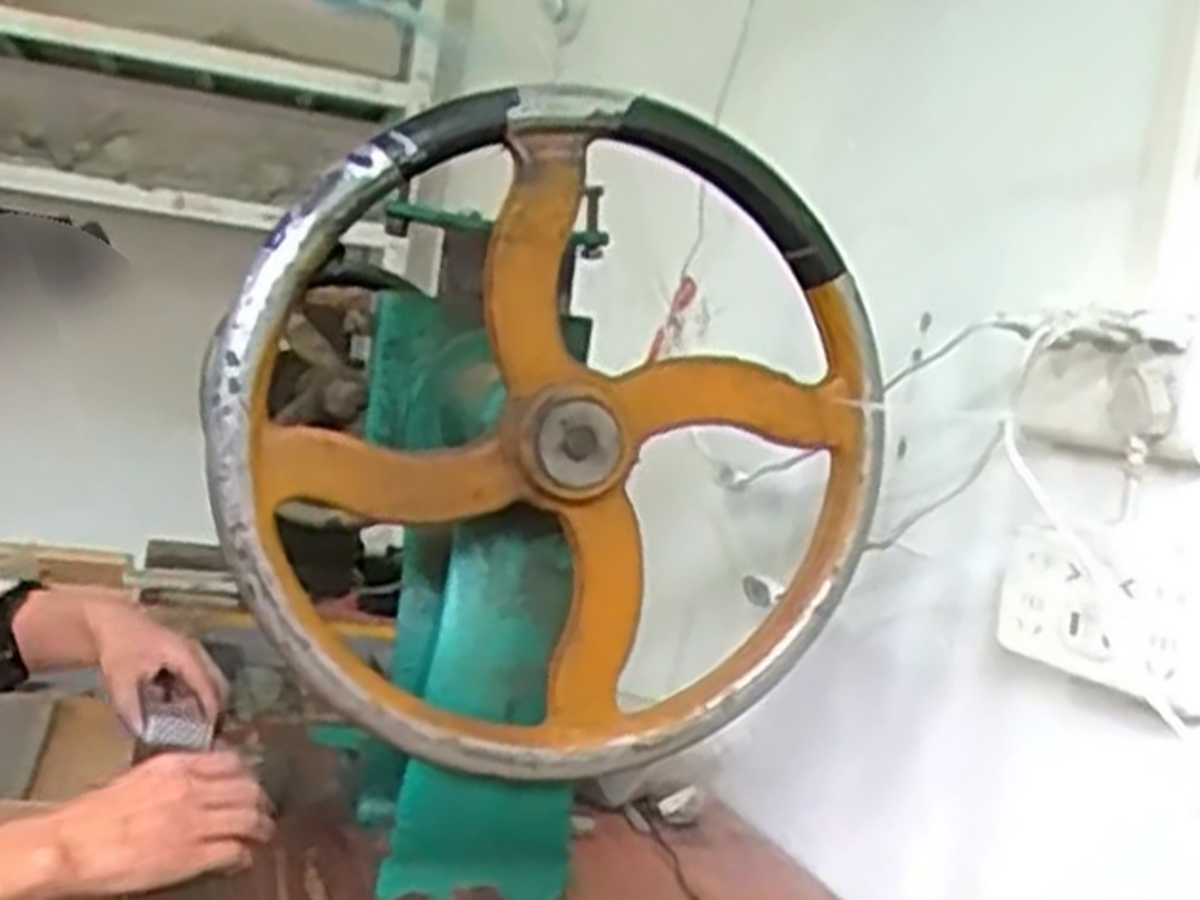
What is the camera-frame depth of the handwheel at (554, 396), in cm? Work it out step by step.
Edges: (541, 84), (541, 781)
Real span parallel to the image plane ≈ 39.5 cm
Span in the image = 781 - 84 = 697 px
Focal length ≈ 1360 px
Depth = focal length * real span / span in the image = 1360 * 39.5 / 697 = 77.1 cm
